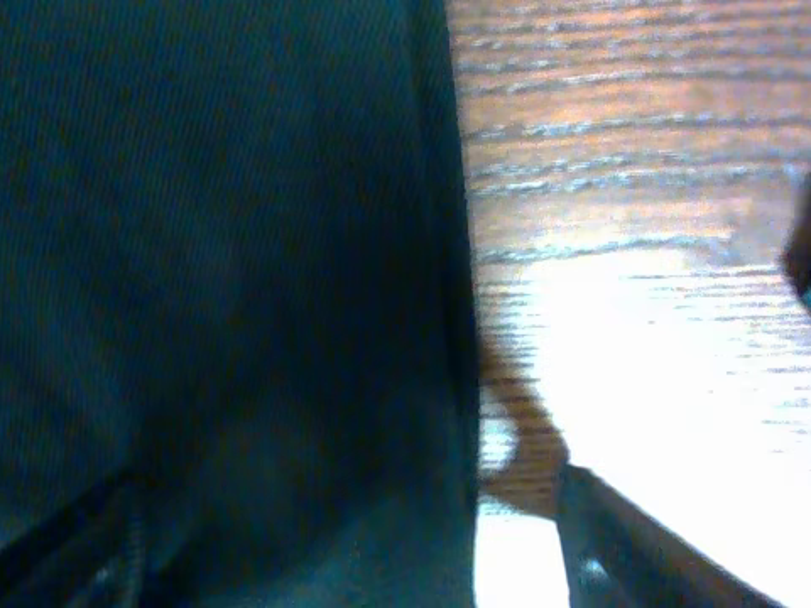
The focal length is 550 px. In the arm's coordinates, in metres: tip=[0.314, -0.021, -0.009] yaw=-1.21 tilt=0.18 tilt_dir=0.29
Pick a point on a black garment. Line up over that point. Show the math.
Black garment: pixel (134, 242)
Going straight down, the gripper lands at: (328, 499)
Gap right in the picture ≈ -0.030 m
Gap up in the picture ≈ 0.045 m
Picture right, in the arm's axes = (cos(yaw), sin(yaw)) = (cos(-1.21), sin(-1.21)) = (0.353, -0.936)
Picture up, in the arm's axes = (-sin(yaw), cos(yaw)) = (0.936, 0.353)
Move = gap right × picture right + gap up × picture up = -0.030 × (0.353, -0.936) + 0.045 × (0.936, 0.353) = (0.032, 0.044) m
Goal = tip + move = (0.314, -0.021) + (0.032, 0.044) = (0.346, 0.023) m
Distance to move = √(0.032² + 0.044²) = 0.054 m
Already lined up (within 0.02 m)? 0.054 ≥ 0.02, so no
